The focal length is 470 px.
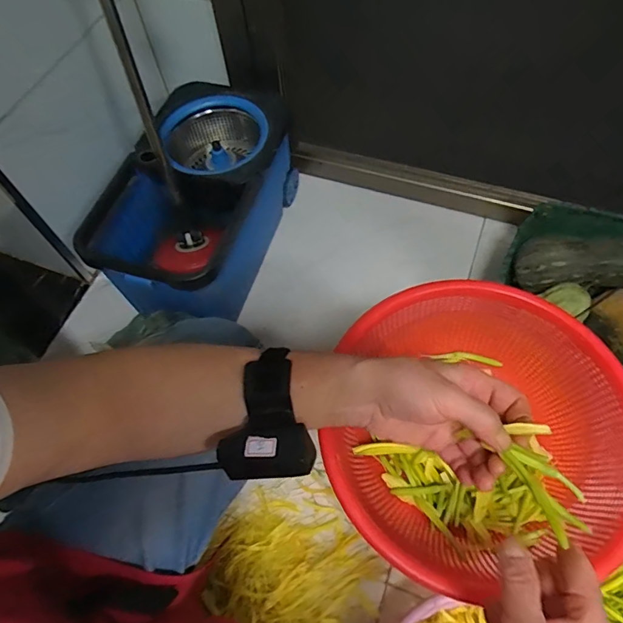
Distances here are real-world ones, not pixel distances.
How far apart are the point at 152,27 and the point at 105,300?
538 mm

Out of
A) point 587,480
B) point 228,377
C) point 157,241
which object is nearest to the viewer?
point 228,377

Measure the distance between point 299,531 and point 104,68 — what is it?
805 mm

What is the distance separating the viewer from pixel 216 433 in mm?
364

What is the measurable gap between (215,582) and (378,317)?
0.510m

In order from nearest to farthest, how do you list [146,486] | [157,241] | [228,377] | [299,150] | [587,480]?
1. [228,377]
2. [146,486]
3. [587,480]
4. [157,241]
5. [299,150]

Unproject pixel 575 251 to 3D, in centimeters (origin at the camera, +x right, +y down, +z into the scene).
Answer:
(47.9, -10.9, 85.1)

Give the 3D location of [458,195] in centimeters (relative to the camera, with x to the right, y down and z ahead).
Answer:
(33.3, -26.1, 106.1)

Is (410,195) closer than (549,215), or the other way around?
(549,215)

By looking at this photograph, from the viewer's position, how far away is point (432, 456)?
1.591 ft

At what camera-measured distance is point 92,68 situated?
2.421 ft

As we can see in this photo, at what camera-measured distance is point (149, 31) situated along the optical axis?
0.915m

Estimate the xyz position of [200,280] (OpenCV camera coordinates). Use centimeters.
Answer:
(-17.3, -4.9, 73.5)

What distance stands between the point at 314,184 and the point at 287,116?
0.259 meters

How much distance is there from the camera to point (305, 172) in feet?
3.598

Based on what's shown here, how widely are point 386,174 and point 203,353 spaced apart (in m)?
0.837

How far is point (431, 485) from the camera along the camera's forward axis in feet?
1.550

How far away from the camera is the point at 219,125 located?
962mm

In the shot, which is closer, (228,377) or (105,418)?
(105,418)

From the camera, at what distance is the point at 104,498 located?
0.399 meters

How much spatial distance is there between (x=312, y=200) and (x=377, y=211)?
15.2 cm

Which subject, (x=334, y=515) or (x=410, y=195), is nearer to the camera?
(x=334, y=515)

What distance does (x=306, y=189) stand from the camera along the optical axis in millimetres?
1093
